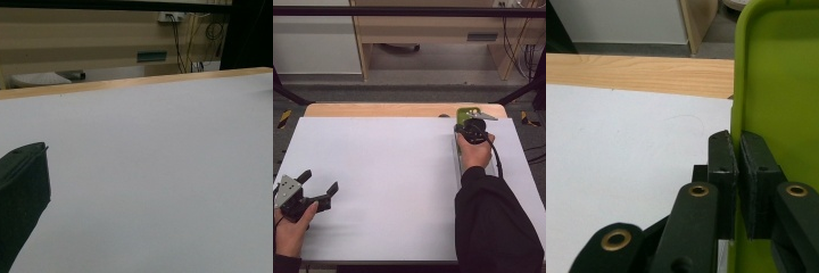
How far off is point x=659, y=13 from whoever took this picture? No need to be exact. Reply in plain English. It's about 131cm away.
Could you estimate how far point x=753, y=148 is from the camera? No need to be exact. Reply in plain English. It's roughly 9cm from the lens.
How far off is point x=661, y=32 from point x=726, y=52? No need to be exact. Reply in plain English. My estimate is 38cm.
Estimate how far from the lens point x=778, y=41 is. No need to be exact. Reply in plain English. The depth is 9cm.
